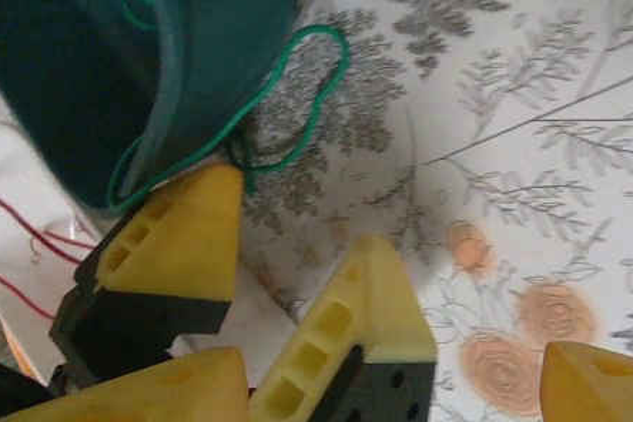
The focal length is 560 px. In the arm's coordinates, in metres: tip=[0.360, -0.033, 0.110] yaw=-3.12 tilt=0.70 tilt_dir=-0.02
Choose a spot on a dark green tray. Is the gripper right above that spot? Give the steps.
Dark green tray: at (90, 81)
Spot straight below the gripper: (604, 175)
Gap right in the picture ~ -0.247 m
Gap up in the picture ~ -0.004 m
Picture right, in the arm's axes = (cos(yaw), sin(yaw)) = (cos(-3.12), sin(-3.12)) = (-1.000, -0.022)
Picture up, in the arm's axes = (-sin(yaw), cos(yaw)) = (0.022, -1.000)
Move = gap right * picture right + gap up * picture up = -0.247 * (-1.000, -0.022) + (-0.004) * (0.022, -1.000) = (0.247, 0.009) m
Target = tip + move = (0.360, -0.033) + (0.247, 0.009) = (0.607, -0.024) m
Distance to move = sqrt(0.247**2 + 0.009**2) = 0.247 m
Lined up (within 0.02 m)? 0.247 >= 0.02, so no
